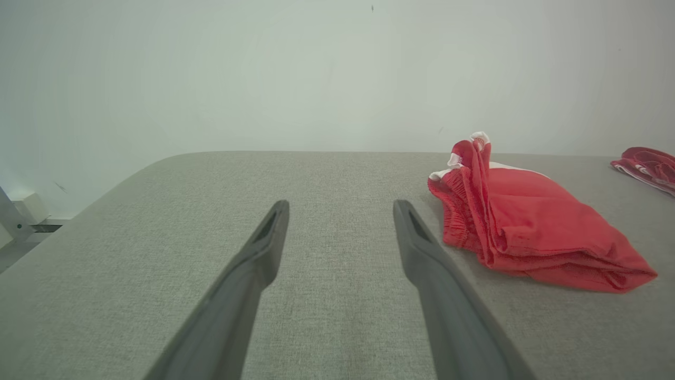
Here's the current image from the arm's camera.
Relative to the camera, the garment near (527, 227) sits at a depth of twenty-one centimetres.
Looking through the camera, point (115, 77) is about fifty-five centimetres away.
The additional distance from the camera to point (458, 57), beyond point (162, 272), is thirty-two centimetres.
